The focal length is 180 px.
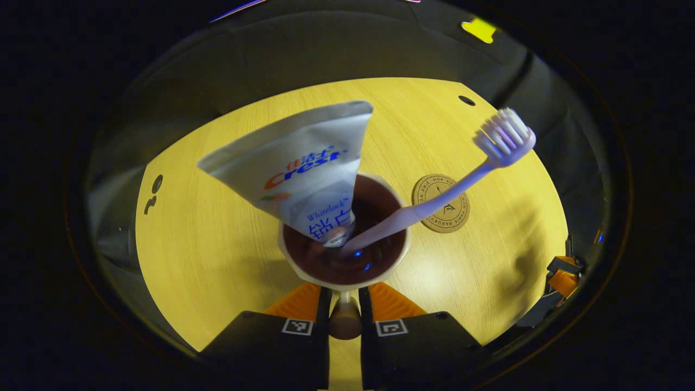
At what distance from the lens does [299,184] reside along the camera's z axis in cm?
5.9

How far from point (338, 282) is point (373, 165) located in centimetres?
19.2

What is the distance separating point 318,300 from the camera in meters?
0.096

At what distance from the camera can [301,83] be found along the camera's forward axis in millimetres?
290

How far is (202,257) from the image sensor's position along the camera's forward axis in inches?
7.30

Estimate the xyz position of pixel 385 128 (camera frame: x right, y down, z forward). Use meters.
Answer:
(0.067, -0.141, 0.269)

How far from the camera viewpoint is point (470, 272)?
0.595 ft

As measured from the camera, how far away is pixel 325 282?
85mm

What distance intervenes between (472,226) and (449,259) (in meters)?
0.071

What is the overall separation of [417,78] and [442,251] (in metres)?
0.504

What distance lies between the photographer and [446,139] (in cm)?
26.5

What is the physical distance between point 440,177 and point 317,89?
0.329 metres

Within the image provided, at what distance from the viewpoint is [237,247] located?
19.6 cm

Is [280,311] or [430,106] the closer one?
[280,311]

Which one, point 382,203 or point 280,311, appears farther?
point 382,203

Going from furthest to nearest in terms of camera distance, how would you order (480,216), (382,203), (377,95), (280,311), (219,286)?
(377,95), (480,216), (219,286), (382,203), (280,311)

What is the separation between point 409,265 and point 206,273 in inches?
11.46

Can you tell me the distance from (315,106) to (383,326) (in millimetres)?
368

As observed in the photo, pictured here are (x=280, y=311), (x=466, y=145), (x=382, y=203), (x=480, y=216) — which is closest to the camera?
(x=280, y=311)

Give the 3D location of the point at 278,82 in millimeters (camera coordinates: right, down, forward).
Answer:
(-139, -278, 261)

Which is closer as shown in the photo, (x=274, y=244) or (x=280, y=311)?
(x=280, y=311)

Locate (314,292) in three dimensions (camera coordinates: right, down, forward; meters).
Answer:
(-0.022, 0.074, 0.105)

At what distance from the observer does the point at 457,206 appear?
0.217 metres
